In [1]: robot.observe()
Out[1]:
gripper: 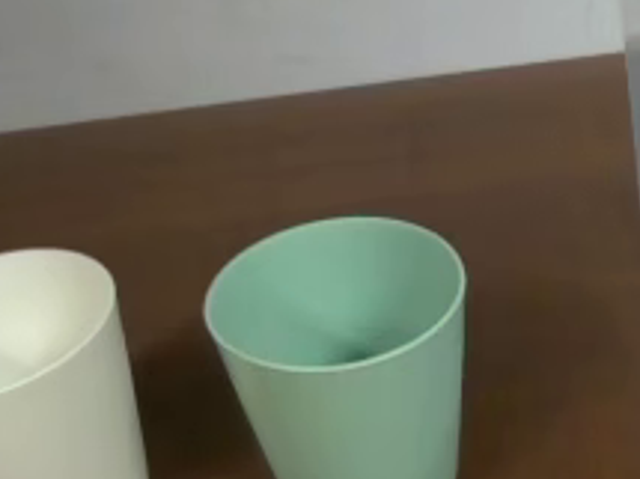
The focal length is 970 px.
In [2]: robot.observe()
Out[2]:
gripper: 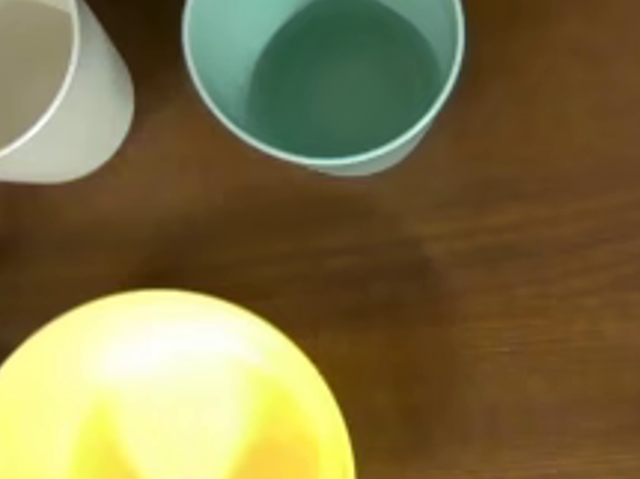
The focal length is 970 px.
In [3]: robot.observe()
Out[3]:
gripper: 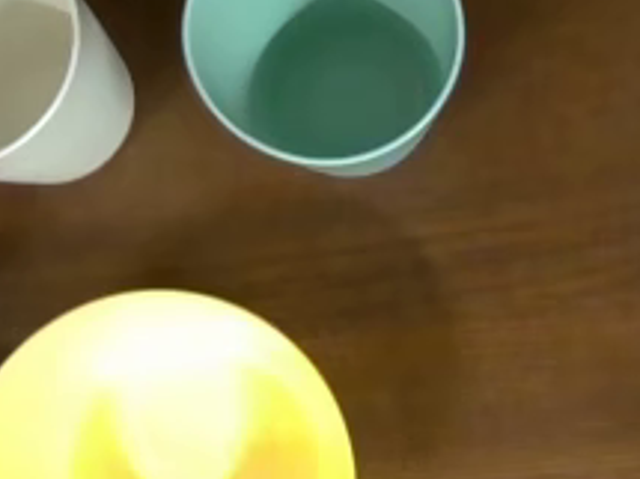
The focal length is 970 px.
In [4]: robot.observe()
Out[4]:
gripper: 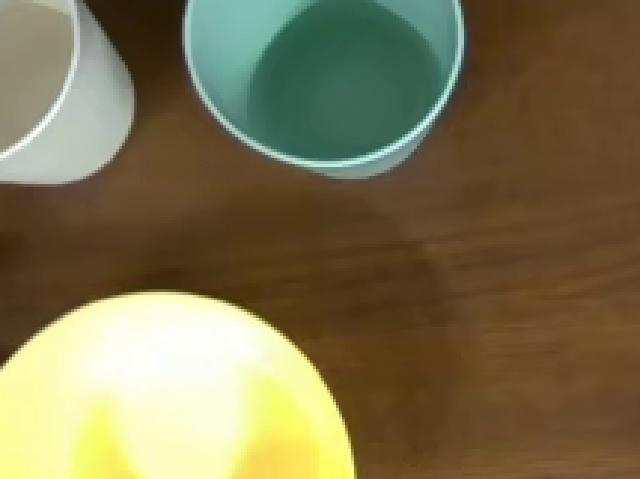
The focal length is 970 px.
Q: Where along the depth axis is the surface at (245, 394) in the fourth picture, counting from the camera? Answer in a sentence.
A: It's roughly 0.343 m from the lens.
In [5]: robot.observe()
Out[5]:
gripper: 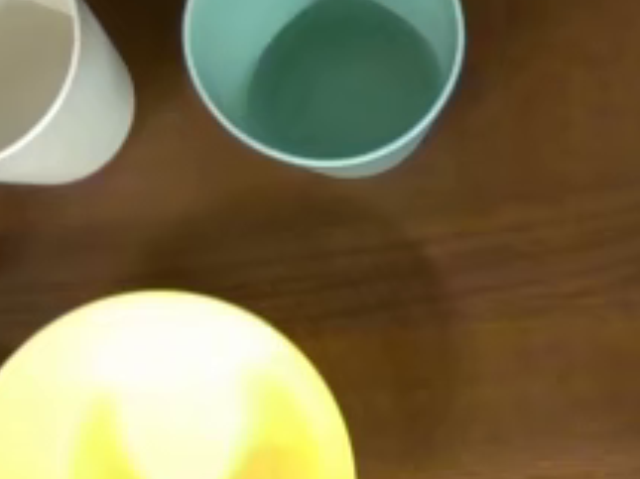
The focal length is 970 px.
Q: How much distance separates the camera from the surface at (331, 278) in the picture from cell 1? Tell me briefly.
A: About 0.332 m from the camera.
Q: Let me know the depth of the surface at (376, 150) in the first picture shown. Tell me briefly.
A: 0.549 m or so.
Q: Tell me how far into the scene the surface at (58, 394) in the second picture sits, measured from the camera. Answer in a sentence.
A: The depth is 0.332 m.
